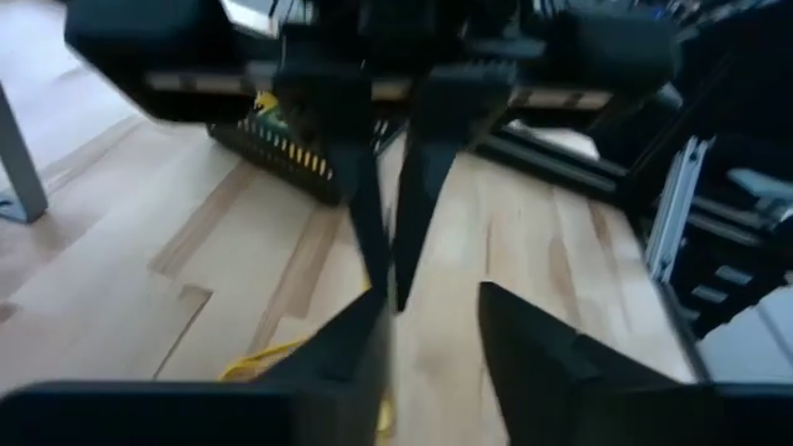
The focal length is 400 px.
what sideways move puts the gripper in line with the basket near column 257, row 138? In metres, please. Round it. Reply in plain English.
My estimate is 0.12 meters left.
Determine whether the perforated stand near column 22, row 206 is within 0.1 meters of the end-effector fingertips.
No.
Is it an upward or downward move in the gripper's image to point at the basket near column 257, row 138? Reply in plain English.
In the picture, up.
